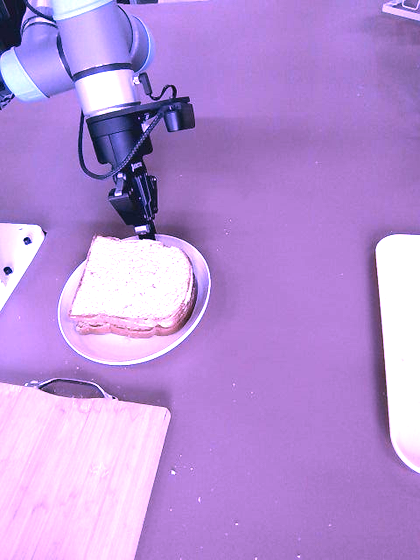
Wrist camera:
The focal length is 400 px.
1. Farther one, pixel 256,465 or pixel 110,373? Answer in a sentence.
Out of pixel 256,465 and pixel 110,373, the one further from the camera is pixel 110,373.
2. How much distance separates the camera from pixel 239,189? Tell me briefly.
The camera depth at pixel 239,189 is 26.3 in.
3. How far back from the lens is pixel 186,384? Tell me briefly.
Pixel 186,384 is at a depth of 18.0 in.
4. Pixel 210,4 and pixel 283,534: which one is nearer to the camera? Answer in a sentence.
Looking at pixel 210,4 and pixel 283,534, the camera sits closer to pixel 283,534.
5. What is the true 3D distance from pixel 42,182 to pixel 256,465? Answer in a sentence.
Taking depth into account, pixel 42,182 and pixel 256,465 are 24.3 in apart.
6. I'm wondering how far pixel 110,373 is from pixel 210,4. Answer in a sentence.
The segment joining pixel 210,4 and pixel 110,373 has a length of 48.7 in.
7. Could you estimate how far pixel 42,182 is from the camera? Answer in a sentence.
The estimated depth of pixel 42,182 from the camera is 29.4 in.
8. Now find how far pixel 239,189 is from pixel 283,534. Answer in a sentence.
Measured in 3D, the distance from pixel 283,534 to pixel 239,189 is 19.2 in.
